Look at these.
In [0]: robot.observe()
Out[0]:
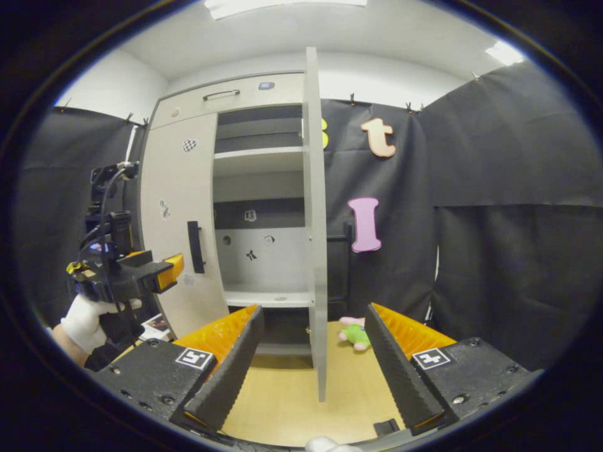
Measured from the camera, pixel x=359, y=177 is twenty-nine centimetres away.
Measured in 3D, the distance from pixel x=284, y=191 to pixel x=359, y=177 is thirteen centimetres.
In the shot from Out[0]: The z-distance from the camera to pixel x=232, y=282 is twenty-three centimetres.
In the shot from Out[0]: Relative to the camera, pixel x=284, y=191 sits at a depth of twenty-two centimetres.
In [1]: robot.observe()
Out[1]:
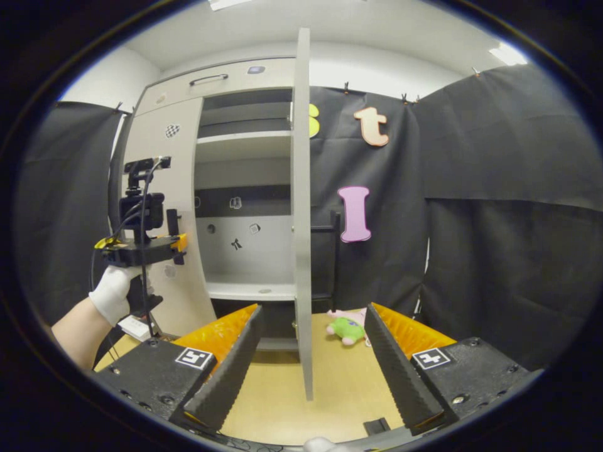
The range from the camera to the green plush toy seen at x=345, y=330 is nineteen centimetres.
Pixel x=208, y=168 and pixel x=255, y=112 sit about nine centimetres from each other.
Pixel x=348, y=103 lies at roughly twenty-six centimetres from the camera.
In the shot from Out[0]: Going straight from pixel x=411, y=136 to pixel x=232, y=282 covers thirty-eight centimetres.
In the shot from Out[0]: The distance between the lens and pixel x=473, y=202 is twenty centimetres.
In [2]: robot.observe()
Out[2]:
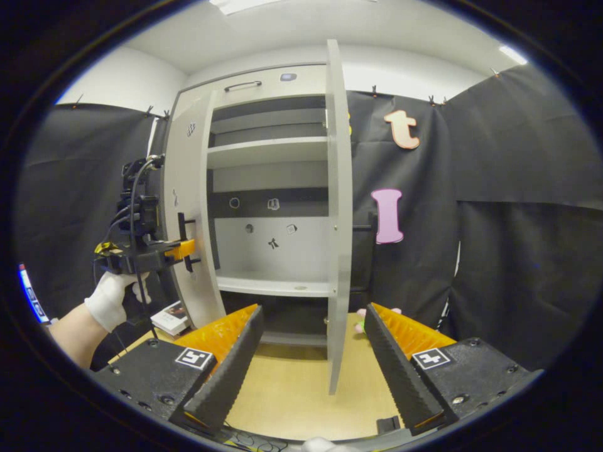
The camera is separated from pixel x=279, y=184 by twenty-three centimetres.
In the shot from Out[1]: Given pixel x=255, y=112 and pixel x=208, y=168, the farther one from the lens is pixel x=208, y=168.
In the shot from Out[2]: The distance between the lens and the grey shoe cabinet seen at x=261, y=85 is twelve centimetres.
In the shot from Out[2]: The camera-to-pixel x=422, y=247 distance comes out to twenty-eight centimetres.
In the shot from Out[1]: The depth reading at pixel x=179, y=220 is twelve centimetres.
